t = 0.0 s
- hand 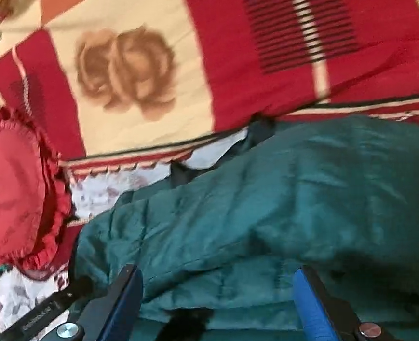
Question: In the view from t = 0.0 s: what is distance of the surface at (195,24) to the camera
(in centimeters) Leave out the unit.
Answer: 35.5

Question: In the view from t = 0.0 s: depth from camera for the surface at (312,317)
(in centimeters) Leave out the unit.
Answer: 8.7

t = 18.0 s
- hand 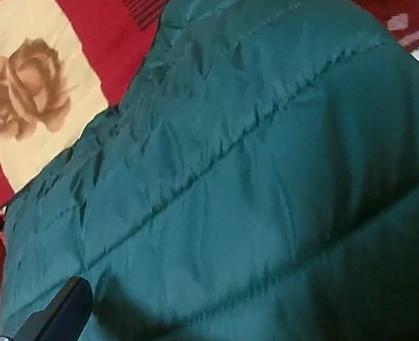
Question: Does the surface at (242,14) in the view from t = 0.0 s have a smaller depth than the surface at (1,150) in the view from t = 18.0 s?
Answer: Yes.

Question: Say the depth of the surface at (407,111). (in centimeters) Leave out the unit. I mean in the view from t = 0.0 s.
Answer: 27.3

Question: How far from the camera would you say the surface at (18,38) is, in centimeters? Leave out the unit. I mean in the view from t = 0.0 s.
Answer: 47.2

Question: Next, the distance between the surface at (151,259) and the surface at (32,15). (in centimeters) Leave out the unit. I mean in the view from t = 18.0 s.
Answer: 38.5

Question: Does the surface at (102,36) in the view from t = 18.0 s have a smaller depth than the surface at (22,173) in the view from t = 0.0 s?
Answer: Yes.

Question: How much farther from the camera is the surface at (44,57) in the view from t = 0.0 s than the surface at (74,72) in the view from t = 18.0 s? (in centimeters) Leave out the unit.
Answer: 14.8

